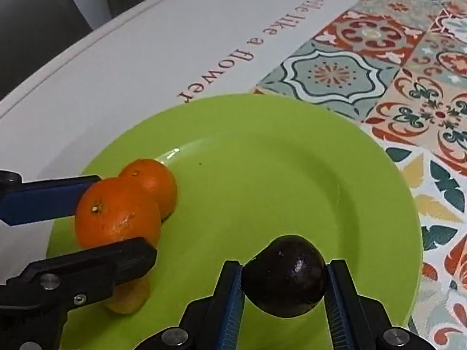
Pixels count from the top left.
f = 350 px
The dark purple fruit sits 11 cm from the camera.
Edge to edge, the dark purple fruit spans 3 cm.
